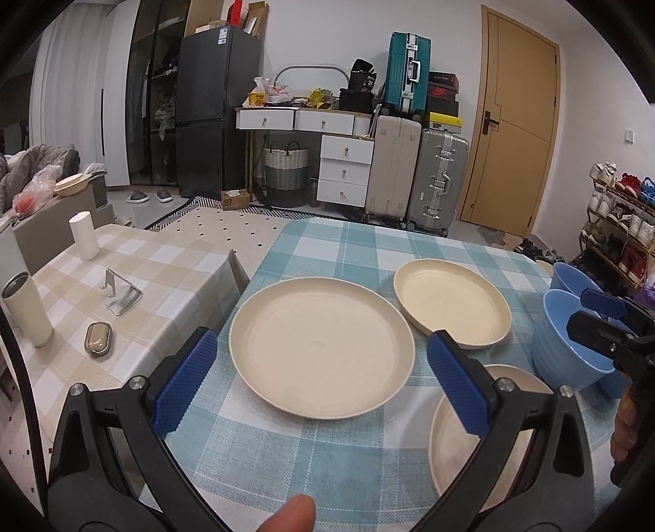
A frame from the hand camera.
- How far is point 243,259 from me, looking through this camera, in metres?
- 1.392 metres.
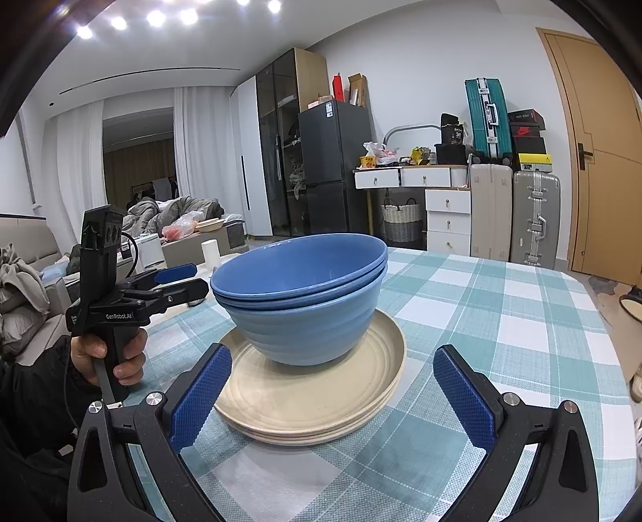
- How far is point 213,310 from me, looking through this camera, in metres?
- 0.461 metres.
